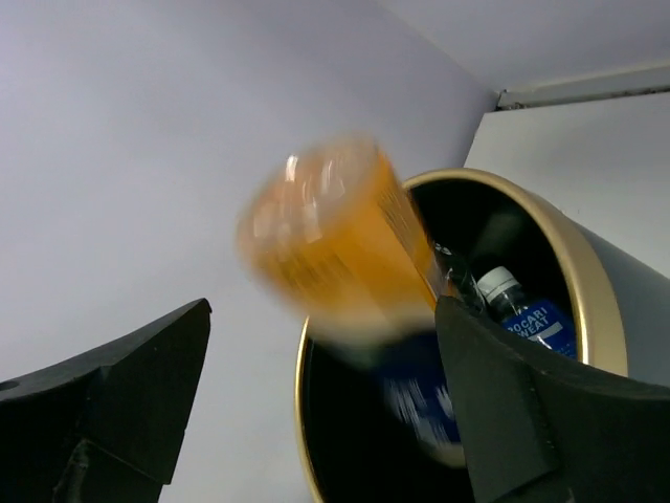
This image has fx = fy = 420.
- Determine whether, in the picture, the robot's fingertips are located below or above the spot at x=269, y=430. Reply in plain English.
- In the picture, the robot's fingertips are above the spot at x=269, y=430.
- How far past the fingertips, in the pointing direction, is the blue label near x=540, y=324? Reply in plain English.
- In the pointing direction, the distance still to close between the jaws and the blue label near x=540, y=324 is 8.3 centimeters.
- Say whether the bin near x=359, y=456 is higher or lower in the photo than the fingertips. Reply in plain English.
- In the photo, the bin near x=359, y=456 appears lower than the fingertips.
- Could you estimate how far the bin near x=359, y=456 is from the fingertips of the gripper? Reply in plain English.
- Measured from the fingertips, the bin is 19.6 centimeters away.
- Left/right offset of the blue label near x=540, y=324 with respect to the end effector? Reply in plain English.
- The horizontal offset in the image from the tool tip to the blue label near x=540, y=324 is 16.5 centimeters right.
